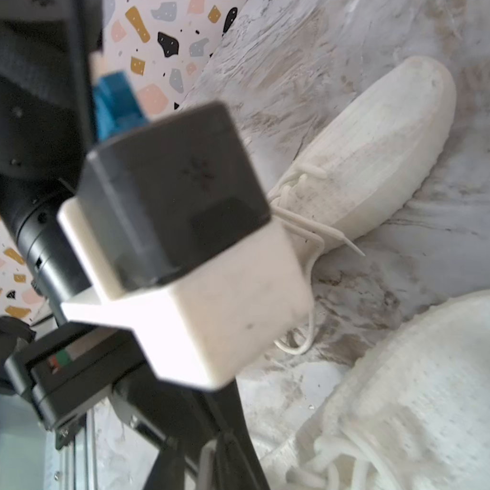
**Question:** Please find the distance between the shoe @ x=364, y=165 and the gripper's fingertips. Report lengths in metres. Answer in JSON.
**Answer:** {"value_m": 0.185}

